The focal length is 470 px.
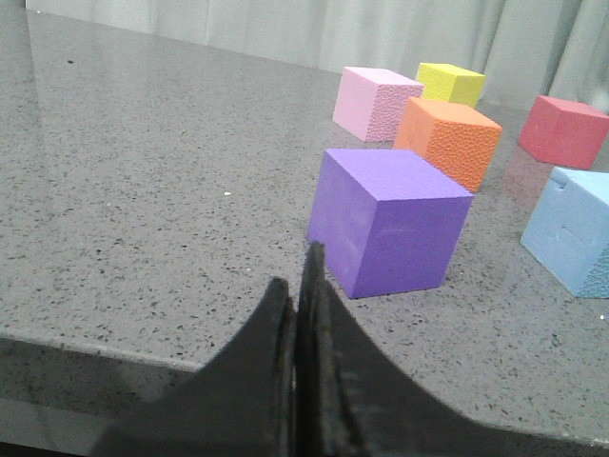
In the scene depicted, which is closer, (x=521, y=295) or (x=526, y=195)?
(x=521, y=295)

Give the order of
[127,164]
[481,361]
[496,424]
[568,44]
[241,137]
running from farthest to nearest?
1. [568,44]
2. [241,137]
3. [127,164]
4. [481,361]
5. [496,424]

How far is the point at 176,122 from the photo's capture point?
41.9 centimetres

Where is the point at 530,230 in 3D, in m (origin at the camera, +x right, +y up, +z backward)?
(0.155, -0.016, -0.323)

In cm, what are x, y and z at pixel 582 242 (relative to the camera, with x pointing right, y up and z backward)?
(16.5, -2.1, -27.9)

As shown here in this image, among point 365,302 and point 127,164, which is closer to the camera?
point 365,302

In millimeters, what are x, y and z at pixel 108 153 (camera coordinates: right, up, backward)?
(-141, 39, -338)

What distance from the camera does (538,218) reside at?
317 millimetres

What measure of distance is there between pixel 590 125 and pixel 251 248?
1.366 feet

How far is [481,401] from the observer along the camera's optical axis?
0.20 meters

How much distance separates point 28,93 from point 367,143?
0.31m

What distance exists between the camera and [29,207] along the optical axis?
0.858 ft

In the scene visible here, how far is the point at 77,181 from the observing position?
0.30m

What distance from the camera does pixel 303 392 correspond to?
0.10 metres

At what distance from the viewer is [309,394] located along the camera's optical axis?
8.7 cm

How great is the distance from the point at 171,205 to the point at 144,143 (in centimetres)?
9.9

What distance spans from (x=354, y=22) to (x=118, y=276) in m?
0.60

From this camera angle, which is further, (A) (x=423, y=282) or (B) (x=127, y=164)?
(B) (x=127, y=164)

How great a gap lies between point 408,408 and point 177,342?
0.15 meters

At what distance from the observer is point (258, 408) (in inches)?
2.45

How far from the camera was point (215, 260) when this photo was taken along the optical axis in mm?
248

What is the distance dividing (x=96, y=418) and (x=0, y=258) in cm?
8.8

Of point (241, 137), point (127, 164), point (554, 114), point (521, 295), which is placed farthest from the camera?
point (554, 114)
